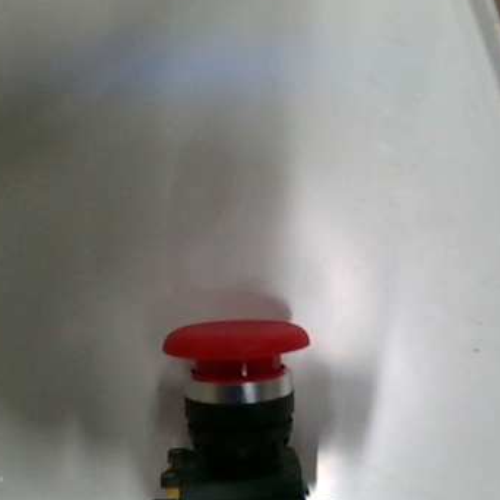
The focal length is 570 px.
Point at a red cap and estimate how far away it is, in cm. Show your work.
Pixel: (230, 350)
Edge pixels: (164, 351), (290, 351)
Size in the image = 290 - 164 = 126 px
True size ≈ 3.3 cm
Depth = focal length × true size / size in the image = 570 × 3.3 / 126 = 14.9 cm
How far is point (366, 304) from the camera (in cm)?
17.5
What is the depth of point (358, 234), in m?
0.170
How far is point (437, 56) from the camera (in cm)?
16.4
